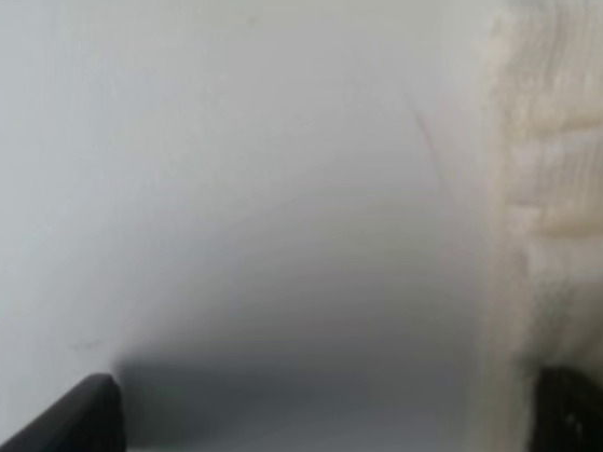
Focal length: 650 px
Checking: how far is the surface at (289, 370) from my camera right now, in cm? I'd say 11.8 cm.
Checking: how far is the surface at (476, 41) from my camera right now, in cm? I'd say 9.9 cm.
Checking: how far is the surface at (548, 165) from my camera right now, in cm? I'd say 10.2 cm.
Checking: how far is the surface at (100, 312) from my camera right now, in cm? I'd say 11.4 cm.
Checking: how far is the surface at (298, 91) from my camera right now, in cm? I'd say 10.2 cm.
